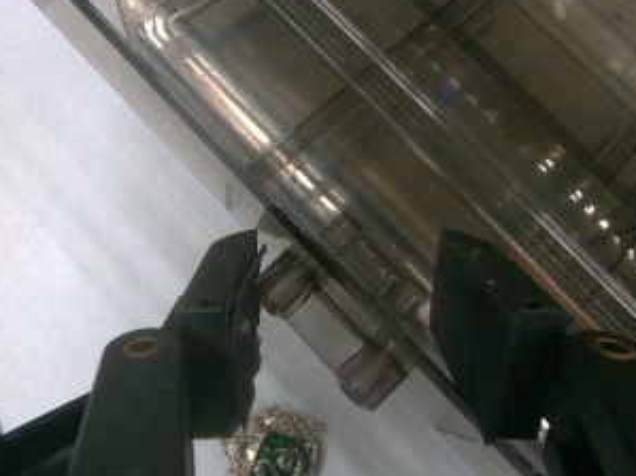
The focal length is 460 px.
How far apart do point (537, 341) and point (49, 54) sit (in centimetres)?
20.8

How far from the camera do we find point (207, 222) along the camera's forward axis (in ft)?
0.60

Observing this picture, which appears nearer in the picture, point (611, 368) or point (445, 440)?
point (611, 368)

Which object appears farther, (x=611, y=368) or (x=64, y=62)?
(x=64, y=62)

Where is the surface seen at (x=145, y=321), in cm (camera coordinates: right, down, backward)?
(-6.4, 3.1, -17.0)

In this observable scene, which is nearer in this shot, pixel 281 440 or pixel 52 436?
pixel 52 436

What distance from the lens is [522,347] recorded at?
0.231 ft

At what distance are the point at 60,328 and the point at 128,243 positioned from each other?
0.04 m

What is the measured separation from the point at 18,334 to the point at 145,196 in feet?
0.22

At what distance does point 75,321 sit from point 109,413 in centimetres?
12.8

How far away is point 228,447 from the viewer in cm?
15.1

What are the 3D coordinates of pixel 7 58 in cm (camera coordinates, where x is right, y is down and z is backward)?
(-12.7, -7.4, -18.4)

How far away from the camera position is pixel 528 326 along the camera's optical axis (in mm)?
70

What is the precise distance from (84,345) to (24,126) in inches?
3.56

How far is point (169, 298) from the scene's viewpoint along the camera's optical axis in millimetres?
173

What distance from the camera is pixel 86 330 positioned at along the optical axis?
0.17 meters

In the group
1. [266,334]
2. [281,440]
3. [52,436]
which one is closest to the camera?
[52,436]

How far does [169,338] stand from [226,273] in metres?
0.02

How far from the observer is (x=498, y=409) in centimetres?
7.4

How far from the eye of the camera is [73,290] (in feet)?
0.55

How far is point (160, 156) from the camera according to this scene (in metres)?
0.19

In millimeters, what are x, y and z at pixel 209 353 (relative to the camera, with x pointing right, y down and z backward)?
(-17, 18, -72)

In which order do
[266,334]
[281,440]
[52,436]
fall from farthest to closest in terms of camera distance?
[266,334]
[281,440]
[52,436]
